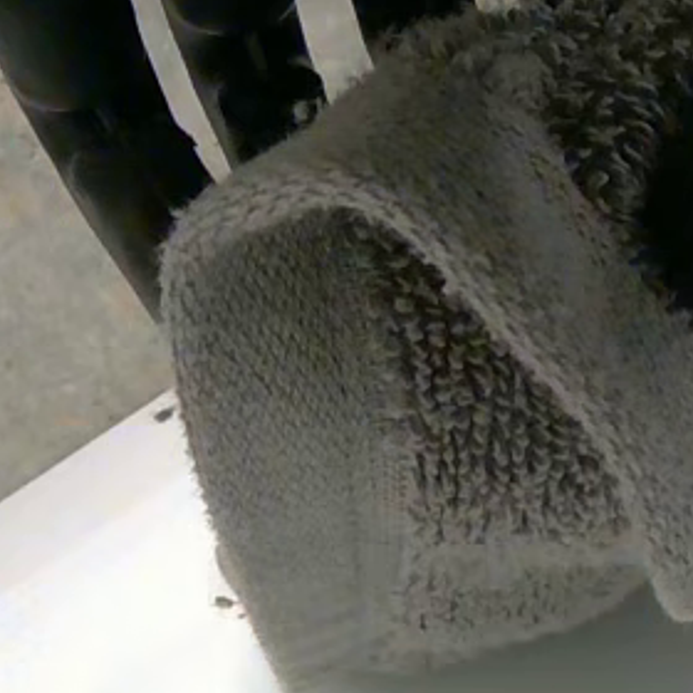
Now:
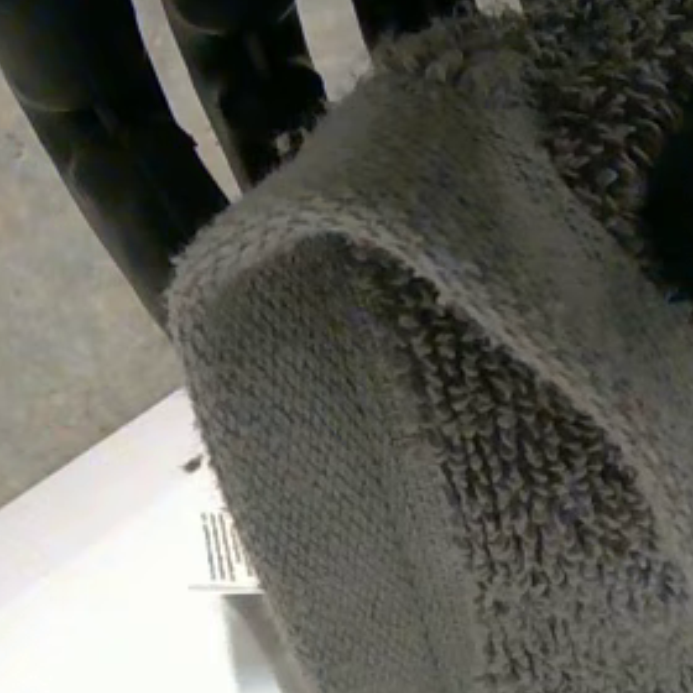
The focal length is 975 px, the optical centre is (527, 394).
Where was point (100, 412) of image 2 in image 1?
[108, 401]
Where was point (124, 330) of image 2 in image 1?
[132, 323]
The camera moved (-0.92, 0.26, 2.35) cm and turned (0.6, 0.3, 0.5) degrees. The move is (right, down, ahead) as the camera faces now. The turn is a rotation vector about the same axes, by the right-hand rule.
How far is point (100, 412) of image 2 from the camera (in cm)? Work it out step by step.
Match in image 1: (108, 401)
Lens distortion: small
Corrected for the turn = (108, 401) rotated by (-0.6, -0.3, -0.5) degrees = (102, 415)
Parallax in y = 415 - 412 = 3 px, too small to triangulate
Depth by eye ≈ 59.6 cm
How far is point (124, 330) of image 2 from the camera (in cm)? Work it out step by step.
Match in image 1: (132, 323)
Lens distortion: small
Corrected for the turn = (132, 323) rotated by (-0.6, -0.3, -0.5) degrees = (126, 337)
Parallax in y = 337 - 330 = 7 px, too small to triangulate
Depth by eye ≈ 59.1 cm
